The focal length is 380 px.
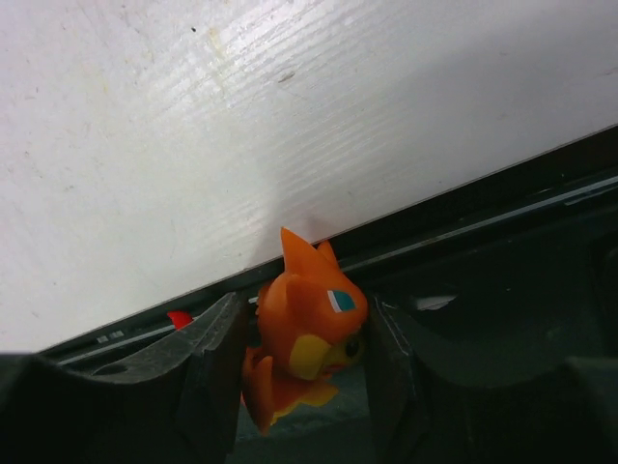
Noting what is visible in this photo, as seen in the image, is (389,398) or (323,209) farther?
(323,209)

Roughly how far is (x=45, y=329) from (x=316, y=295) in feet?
0.500

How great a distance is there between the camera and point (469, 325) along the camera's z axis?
0.143 metres

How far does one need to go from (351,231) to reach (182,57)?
81mm

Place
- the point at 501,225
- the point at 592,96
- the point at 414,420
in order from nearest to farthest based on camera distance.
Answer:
the point at 414,420, the point at 592,96, the point at 501,225

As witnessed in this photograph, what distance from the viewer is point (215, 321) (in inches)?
4.01

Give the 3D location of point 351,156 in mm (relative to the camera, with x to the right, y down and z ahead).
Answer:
(14, -25, 126)

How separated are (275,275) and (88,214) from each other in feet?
0.264

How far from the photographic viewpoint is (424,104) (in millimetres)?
115

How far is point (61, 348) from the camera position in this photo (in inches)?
7.49

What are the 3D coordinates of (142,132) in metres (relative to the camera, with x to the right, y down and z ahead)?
(-0.059, -0.035, 0.135)

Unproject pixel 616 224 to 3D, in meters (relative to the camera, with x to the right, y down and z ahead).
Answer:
(0.098, -0.002, 0.119)

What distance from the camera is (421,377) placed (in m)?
0.070

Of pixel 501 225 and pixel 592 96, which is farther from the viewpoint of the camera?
pixel 501 225

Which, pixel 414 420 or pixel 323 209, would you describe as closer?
pixel 414 420

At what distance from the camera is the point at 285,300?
0.117m

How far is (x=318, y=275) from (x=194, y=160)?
61mm

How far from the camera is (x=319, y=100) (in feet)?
0.395

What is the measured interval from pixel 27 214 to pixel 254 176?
0.340 ft

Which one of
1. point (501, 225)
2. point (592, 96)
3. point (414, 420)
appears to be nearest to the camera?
point (414, 420)

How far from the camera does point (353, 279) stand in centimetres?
14.5

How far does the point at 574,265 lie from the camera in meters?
0.127

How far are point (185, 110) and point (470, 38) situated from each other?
92 millimetres
